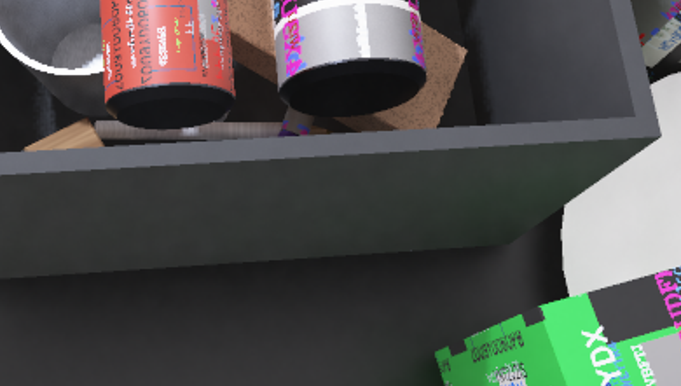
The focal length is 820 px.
Need to know the nearer one: the spot at pixel column 329, row 140 or the spot at pixel column 254, row 233.
The spot at pixel column 329, row 140.
Say which is nearer to the lens: the spot at pixel column 433, row 18 or the spot at pixel column 564, row 133.
The spot at pixel column 564, row 133.
I'd like the distance from the camera to the spot at pixel column 114, row 350.
0.429 m.
For the spot at pixel column 589, row 367 and the spot at pixel column 128, row 266, which is farther from the camera?
The spot at pixel column 128, row 266.
